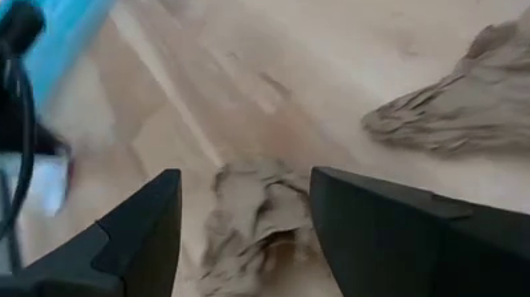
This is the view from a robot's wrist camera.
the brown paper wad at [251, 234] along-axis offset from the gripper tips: 6.5cm.
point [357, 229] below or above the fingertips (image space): Below.
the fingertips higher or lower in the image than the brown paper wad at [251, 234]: Higher.
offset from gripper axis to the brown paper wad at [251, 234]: Right 1.0cm; down 6.4cm.
